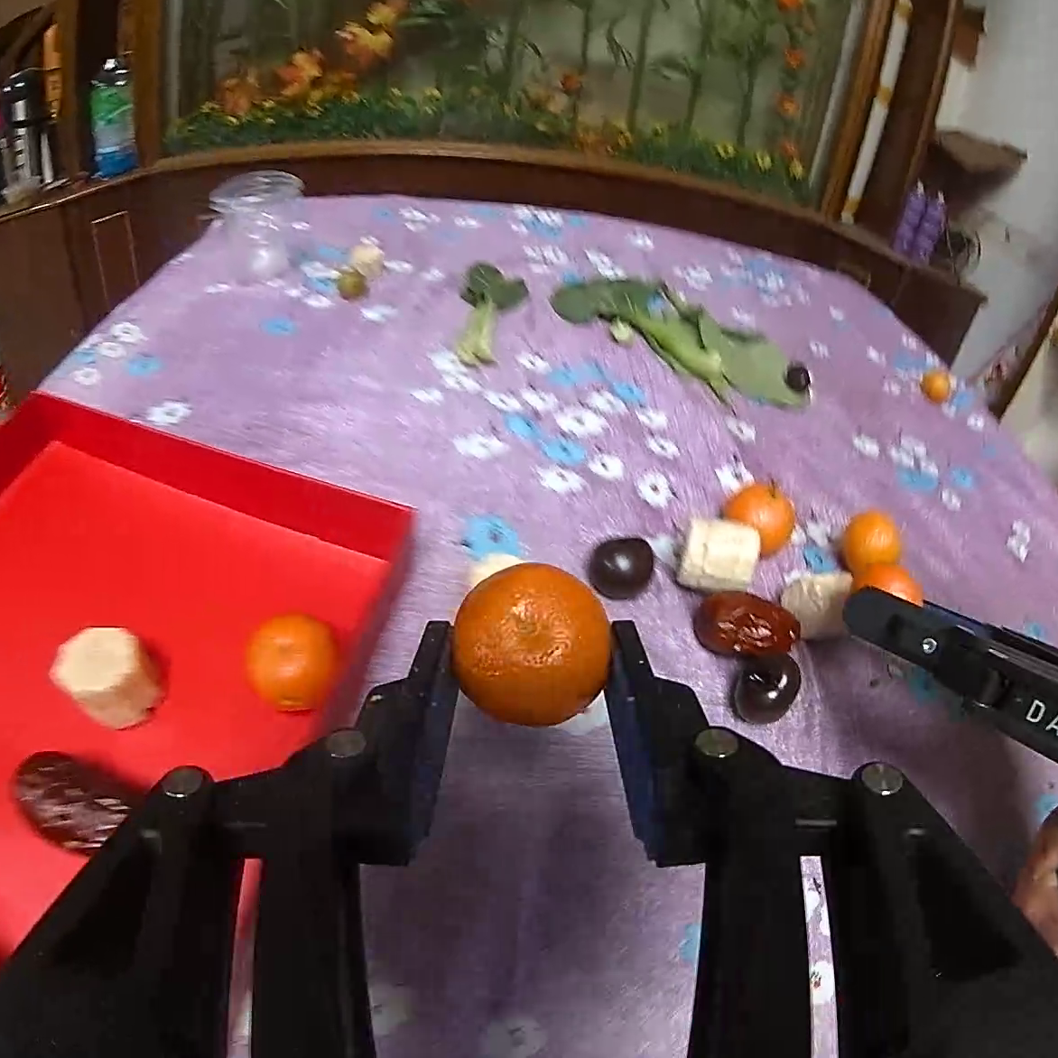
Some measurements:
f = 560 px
State whether the pale cut cylinder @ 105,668 lies to the right or left of the orange @ 531,632 as seen in the image. Answer in JSON.
=> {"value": "left"}
Is the small dark fruit @ 621,567 positioned on the right or on the left of the pale cut cylinder, as seen in the image? Answer in JSON.
=> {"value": "right"}
Quick one: is the red tray @ 84,517 farther from the lens than the pale cut cylinder, or closer? Answer in JSON.
=> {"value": "farther"}
I need the red tray @ 84,517 at the small dark fruit @ 621,567. Do I move it left or right in the picture? Answer in JSON.
=> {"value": "right"}
Is the orange @ 531,632 too wide relative to a 6 cm gripper opening? Answer in JSON.
=> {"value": false}
Is the small dark fruit @ 621,567 too wide to fit in a gripper that opens to 4 cm? Answer in JSON.
=> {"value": false}
Is the small dark fruit @ 621,567 a place that the pale cut cylinder reaches by moving closer to the camera or farther from the camera? Answer in JSON.
=> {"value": "farther"}
